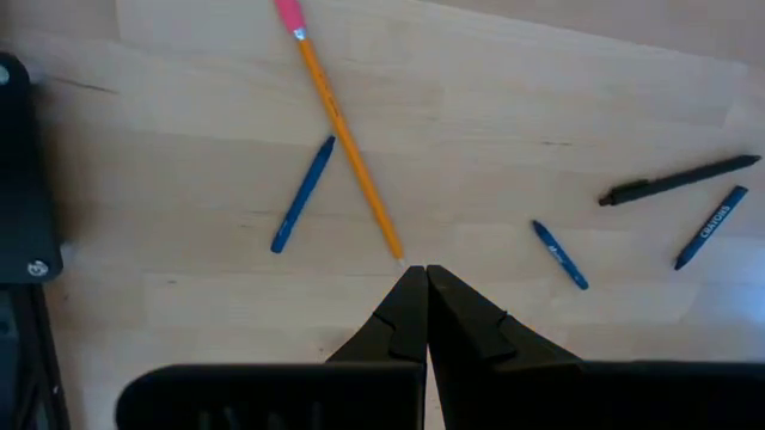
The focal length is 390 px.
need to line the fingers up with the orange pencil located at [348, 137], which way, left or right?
Left.
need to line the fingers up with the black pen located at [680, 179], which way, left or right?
Right.
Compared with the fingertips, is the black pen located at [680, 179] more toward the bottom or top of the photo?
Top.
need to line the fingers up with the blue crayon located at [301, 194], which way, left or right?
Left.
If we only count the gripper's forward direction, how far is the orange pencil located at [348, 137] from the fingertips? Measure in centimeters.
15.5 cm.
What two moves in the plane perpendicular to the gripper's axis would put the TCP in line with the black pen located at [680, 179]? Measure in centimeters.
23.1 cm to the right and 2.2 cm down.
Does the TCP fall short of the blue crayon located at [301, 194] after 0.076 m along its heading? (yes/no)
Yes.
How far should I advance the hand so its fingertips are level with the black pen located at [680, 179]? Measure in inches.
8.3 in.
